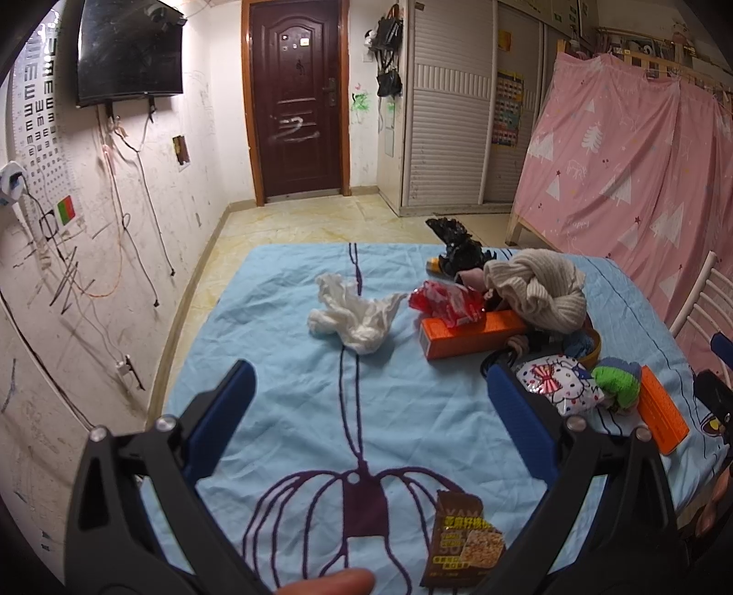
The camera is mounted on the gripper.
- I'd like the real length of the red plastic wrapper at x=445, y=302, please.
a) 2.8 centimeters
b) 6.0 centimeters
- b)
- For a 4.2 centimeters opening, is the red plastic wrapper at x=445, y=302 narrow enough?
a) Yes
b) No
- a)
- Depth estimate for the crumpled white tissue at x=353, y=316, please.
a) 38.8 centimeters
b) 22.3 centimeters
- b)
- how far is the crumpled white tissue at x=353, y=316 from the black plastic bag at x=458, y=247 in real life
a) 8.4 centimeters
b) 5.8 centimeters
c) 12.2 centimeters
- c)
